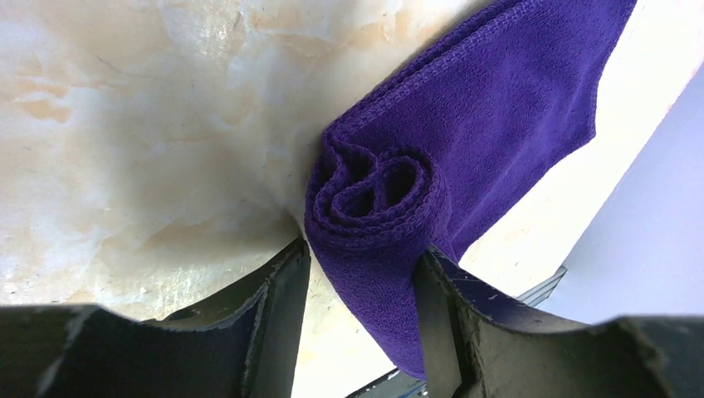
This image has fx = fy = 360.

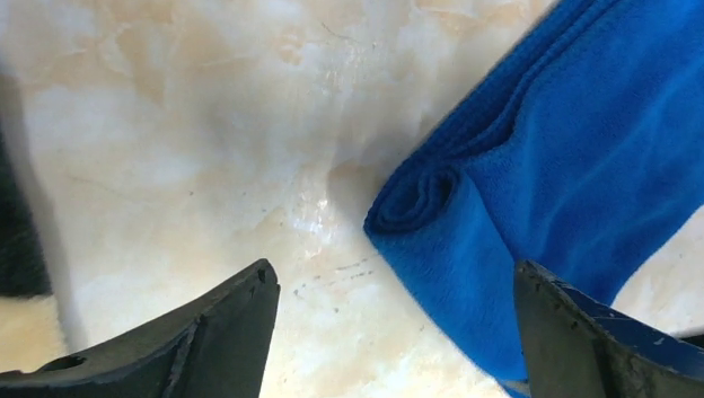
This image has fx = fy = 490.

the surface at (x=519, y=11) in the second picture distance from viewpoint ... 190mm
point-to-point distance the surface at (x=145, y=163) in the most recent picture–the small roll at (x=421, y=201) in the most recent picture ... 96mm
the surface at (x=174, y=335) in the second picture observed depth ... 90mm
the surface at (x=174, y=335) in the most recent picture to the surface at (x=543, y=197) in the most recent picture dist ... 175mm
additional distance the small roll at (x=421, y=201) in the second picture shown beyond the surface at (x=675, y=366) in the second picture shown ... 117mm
